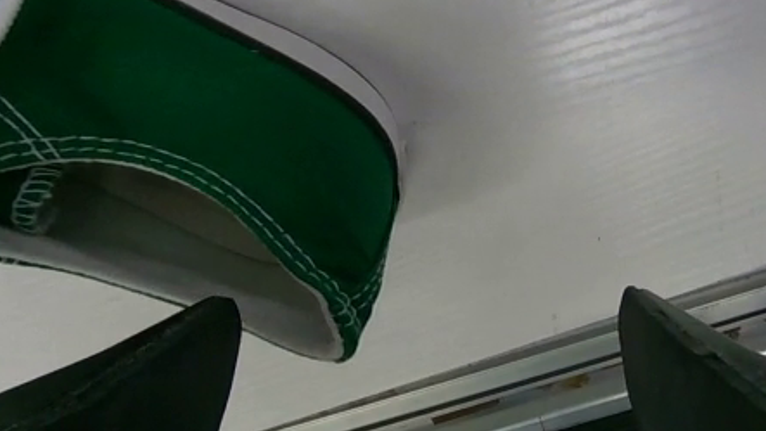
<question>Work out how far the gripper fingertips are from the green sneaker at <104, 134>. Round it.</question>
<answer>Approx. 9 centimeters</answer>
